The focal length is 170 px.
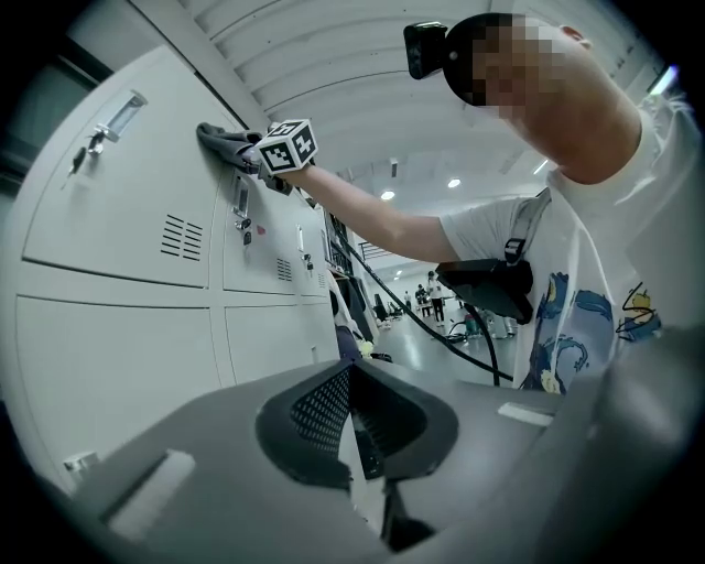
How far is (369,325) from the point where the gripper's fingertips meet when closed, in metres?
1.624

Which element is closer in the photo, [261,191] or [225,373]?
[225,373]

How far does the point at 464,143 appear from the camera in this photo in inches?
44.57

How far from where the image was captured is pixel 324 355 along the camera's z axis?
61.0 centimetres

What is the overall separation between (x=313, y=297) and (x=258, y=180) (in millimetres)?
436

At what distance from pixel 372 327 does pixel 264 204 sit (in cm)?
155.4

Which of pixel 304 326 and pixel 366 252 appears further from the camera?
pixel 366 252

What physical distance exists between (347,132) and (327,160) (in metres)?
0.333

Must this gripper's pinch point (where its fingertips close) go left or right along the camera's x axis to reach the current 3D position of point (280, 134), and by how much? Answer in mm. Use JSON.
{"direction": "left", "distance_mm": 127}

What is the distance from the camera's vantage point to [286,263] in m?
0.477

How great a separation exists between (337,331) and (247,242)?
1.074 metres

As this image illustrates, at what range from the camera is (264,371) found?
0.299 meters

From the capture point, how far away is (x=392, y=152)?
4.422 feet

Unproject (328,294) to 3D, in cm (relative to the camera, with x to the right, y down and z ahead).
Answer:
(-12.0, 7.2, 80.0)

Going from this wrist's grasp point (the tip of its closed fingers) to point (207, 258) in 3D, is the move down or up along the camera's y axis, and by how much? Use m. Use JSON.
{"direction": "up", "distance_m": 0.089}

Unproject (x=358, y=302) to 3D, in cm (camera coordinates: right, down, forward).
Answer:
(5.2, 23.0, 168.3)

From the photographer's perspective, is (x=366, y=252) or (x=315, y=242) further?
(x=366, y=252)

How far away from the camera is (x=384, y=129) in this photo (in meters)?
1.167

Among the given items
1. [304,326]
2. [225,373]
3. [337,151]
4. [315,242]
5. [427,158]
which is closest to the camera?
[225,373]

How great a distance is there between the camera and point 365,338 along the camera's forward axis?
61.16 inches

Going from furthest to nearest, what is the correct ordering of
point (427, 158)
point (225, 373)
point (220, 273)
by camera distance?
point (427, 158)
point (220, 273)
point (225, 373)

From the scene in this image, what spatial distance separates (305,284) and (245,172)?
390mm

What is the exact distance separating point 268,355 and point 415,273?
6211 millimetres

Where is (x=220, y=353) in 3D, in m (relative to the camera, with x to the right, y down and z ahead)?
(-0.214, 0.118, 0.214)

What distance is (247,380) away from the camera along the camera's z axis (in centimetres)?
24.8

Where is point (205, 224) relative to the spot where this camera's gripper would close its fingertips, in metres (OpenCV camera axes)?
(-0.262, -0.149, 0.111)

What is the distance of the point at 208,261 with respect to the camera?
225mm
